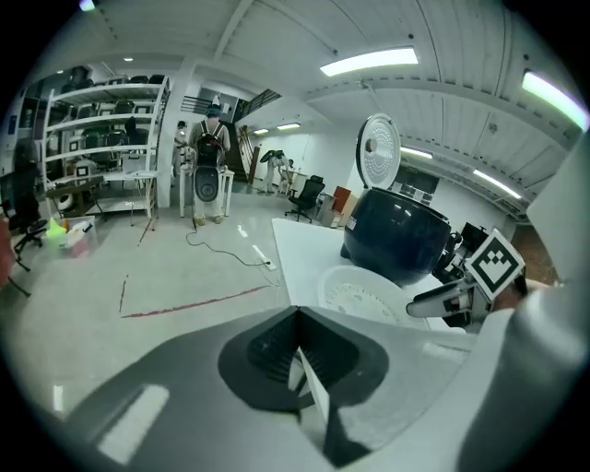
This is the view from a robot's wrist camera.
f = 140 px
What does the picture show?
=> A fisheye view of a workshop-like room, with a dark rounded appliance with its lid up on a white table, shelves on the left and people in the background.
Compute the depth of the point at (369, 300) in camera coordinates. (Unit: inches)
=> 9.8
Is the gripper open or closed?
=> It's hard to tell
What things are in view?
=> A dark pot-like appliance with a raised lid, a white table, a black-and-white marker, shelves, office chairs, people and ceiling lights.
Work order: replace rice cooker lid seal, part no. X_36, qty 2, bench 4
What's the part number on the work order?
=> X_36
